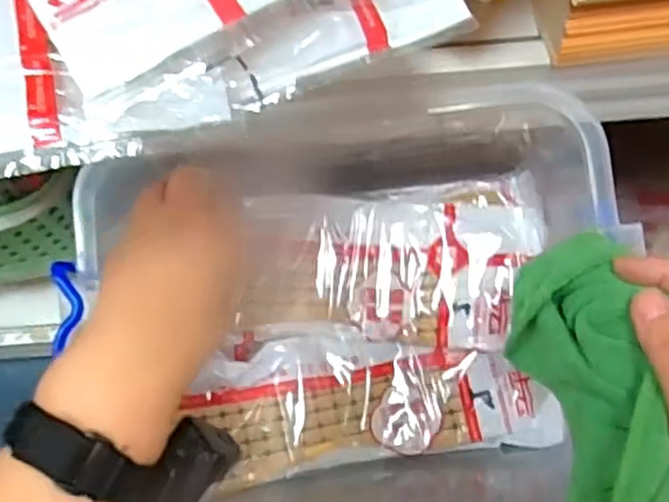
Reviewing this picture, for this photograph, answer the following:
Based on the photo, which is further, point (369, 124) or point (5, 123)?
point (369, 124)

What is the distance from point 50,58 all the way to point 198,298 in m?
0.15

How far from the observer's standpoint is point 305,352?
50.3 cm

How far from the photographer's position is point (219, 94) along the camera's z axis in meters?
0.25

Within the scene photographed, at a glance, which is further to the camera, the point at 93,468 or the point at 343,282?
the point at 343,282

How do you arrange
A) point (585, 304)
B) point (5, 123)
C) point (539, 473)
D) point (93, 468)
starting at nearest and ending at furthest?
1. point (5, 123)
2. point (93, 468)
3. point (585, 304)
4. point (539, 473)

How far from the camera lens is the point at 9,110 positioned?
0.23 meters

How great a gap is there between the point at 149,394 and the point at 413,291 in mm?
227

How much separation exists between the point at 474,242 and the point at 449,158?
0.06m

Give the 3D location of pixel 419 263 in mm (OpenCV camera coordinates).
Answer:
(60, 9, 505)

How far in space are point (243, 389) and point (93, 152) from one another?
28.6 cm

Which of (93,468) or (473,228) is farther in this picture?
(473,228)

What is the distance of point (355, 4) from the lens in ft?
0.89

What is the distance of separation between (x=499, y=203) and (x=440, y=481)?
7.83 inches

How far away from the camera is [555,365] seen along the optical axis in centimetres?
38.0

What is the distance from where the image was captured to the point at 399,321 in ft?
1.66

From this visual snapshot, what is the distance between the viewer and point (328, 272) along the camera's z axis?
0.50 meters

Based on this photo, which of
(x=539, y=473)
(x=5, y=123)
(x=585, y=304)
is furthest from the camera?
(x=539, y=473)

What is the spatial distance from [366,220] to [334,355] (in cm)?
9.8

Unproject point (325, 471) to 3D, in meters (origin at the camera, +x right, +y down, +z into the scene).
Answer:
(-0.006, 0.151, 0.490)

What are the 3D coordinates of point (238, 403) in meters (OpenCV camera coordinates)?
(-0.065, 0.104, 0.492)

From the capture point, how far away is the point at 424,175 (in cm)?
51.7

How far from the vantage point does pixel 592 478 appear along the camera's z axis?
0.37 m
